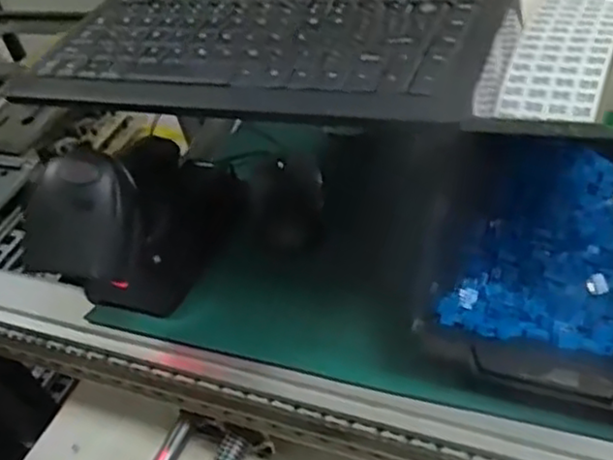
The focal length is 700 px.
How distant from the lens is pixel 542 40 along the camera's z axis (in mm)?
373

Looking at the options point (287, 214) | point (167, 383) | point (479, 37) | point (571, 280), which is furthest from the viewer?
point (287, 214)

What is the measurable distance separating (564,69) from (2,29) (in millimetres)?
993

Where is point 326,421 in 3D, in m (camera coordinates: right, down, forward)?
(0.013, 0.121, 0.445)

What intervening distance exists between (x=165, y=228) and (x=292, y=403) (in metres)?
0.18

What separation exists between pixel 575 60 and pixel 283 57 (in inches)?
6.35

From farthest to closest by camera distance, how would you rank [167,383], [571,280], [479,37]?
[167,383] → [571,280] → [479,37]

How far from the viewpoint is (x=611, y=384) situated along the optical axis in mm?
360

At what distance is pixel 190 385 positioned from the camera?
0.48 m

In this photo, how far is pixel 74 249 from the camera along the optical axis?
0.45 meters

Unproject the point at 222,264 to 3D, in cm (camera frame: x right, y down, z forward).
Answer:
(-6.4, 2.7, 54.1)

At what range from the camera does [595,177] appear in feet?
1.65

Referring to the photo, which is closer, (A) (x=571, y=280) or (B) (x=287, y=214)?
(A) (x=571, y=280)

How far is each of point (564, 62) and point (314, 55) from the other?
137mm

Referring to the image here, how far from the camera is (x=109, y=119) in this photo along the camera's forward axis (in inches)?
35.50

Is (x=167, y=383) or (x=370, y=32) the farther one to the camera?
(x=167, y=383)

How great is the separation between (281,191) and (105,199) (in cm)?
16.2

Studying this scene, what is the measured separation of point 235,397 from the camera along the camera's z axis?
47.2cm

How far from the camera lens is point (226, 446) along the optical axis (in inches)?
20.47

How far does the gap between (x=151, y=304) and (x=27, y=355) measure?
103mm

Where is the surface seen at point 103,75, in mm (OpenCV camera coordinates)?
(-126, -97, 445)

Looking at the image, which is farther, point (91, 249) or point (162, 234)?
point (162, 234)

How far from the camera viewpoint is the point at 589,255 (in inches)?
17.66
